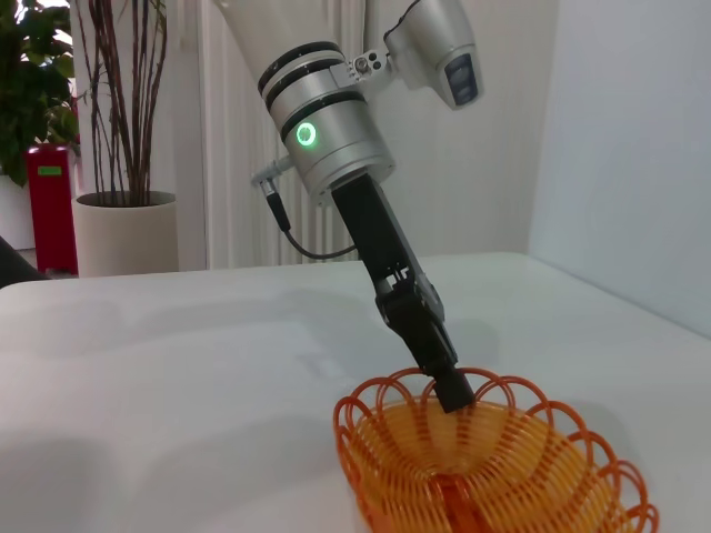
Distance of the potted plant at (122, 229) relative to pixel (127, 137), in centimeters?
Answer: Approximately 30.4 cm
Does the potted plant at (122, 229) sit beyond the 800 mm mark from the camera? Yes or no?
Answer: Yes
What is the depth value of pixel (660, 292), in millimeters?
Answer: Approximately 609 mm
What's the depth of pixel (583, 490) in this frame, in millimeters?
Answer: Approximately 305 mm
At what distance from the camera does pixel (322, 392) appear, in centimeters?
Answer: Approximately 44.4 cm
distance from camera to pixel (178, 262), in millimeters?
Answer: Approximately 1901 mm
